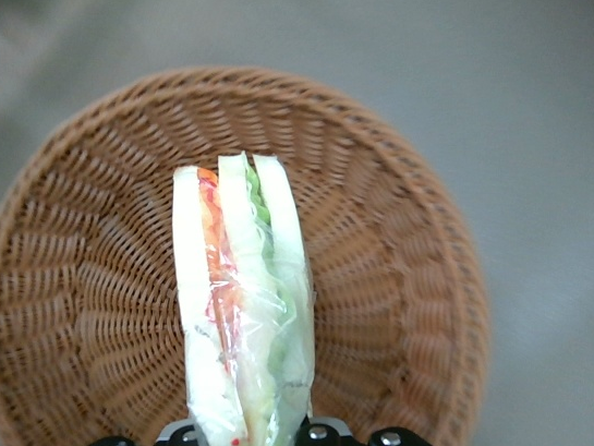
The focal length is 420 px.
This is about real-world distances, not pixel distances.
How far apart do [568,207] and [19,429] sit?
366mm

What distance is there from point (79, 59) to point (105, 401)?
24.1cm

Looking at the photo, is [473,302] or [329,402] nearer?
[473,302]

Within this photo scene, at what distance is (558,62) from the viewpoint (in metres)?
0.279

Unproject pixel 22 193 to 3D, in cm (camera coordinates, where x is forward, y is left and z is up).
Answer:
(24.1, 16.0, 1.7)

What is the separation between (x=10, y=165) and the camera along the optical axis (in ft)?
0.991

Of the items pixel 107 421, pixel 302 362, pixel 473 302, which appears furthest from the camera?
pixel 107 421

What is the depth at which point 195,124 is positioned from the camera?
10.27 inches

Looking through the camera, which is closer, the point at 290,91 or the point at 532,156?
the point at 290,91

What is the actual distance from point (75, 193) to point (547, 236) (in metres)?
0.302

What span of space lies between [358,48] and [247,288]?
21.9 cm

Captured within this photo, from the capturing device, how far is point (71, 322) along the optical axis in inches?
11.20

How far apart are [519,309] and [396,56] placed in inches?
7.24

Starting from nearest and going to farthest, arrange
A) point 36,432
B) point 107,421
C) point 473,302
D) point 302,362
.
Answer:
point 302,362, point 473,302, point 36,432, point 107,421

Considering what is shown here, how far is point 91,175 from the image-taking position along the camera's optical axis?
0.862 ft

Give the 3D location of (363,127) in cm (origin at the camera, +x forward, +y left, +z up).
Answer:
(23.0, -3.5, 5.1)

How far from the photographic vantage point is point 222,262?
129 millimetres

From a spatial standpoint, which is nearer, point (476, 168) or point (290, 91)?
point (290, 91)

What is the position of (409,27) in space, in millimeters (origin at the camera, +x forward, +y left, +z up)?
(286, -74, 128)

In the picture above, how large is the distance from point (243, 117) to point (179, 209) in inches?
5.01

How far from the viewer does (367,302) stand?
10.64 inches

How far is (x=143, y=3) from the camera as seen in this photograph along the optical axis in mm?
299

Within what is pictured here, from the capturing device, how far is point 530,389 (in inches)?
10.68
